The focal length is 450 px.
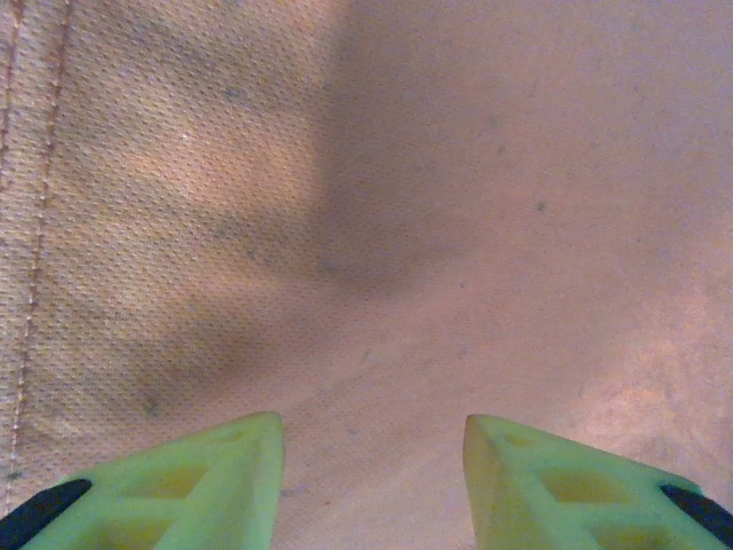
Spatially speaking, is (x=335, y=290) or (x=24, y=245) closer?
(x=24, y=245)

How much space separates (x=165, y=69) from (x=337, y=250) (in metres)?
0.052

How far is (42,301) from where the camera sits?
0.087 m

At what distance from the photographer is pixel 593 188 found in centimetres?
14.1

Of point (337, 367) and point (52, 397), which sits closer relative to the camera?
point (52, 397)

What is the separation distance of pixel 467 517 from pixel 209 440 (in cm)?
12.6

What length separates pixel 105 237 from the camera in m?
0.088

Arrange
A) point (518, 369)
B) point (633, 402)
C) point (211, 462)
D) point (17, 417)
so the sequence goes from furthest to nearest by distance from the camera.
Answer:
point (633, 402) > point (518, 369) > point (17, 417) > point (211, 462)

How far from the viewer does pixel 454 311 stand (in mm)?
132

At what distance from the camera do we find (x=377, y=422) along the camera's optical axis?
0.132 m

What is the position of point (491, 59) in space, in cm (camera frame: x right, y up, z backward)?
(3.2, 5.5, -11.2)

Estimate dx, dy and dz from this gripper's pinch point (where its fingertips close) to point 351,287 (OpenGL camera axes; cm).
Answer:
(-0.5, 3.1, -2.2)

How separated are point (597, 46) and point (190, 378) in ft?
0.460

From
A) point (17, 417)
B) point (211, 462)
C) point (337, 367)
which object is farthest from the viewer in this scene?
point (337, 367)

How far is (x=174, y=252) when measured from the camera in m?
0.094

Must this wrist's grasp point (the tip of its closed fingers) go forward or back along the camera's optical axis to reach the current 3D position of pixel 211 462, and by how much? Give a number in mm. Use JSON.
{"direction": "back", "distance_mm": 24}

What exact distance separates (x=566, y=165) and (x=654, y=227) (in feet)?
0.178

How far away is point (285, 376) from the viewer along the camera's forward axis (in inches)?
4.50

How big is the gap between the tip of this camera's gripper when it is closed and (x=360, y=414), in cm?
3.6

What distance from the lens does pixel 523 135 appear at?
0.123 m

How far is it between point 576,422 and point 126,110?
182mm

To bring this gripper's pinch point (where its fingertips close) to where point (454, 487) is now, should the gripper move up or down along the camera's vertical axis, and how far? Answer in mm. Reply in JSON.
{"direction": "down", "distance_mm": 41}

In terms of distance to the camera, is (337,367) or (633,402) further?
(633,402)

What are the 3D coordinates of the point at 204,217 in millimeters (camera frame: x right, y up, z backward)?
(-34, 12, -95)

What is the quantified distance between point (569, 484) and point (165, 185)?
9.1 centimetres

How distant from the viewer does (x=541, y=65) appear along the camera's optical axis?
0.391ft

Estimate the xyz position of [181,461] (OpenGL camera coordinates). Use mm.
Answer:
(-29, -30, -70)
